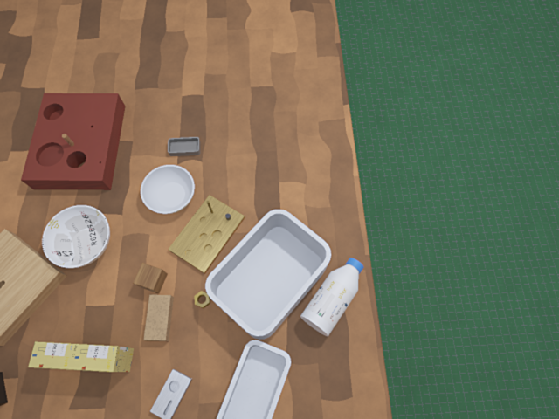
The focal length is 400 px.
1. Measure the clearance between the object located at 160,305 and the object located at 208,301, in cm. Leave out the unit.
4
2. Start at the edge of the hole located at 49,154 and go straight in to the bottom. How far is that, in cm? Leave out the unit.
1
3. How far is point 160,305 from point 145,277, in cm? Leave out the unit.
6
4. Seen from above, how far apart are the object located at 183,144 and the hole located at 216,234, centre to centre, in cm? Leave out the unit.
21
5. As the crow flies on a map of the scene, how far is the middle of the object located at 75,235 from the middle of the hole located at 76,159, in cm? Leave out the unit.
16
